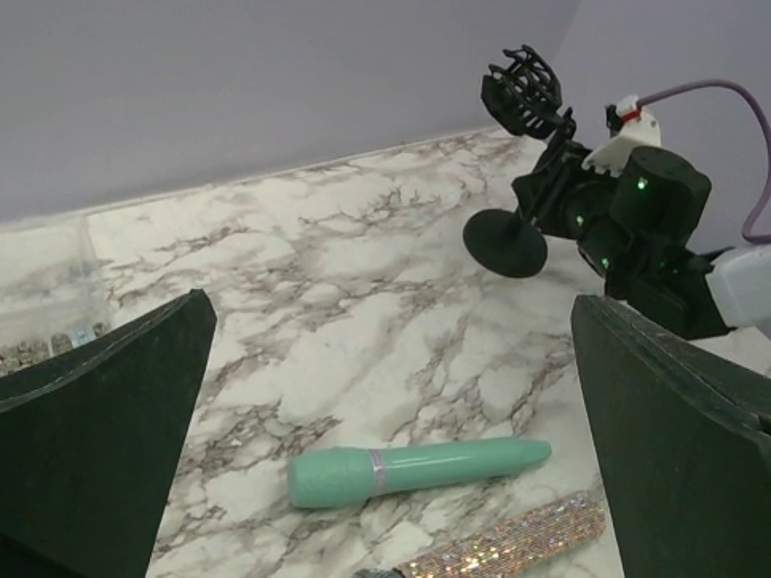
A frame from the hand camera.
the silver microphone forward separation from the jaw tips along the gripper's pointing direction: 20 millimeters
the silver microphone lateral position vs fingertips: right 33 millimeters
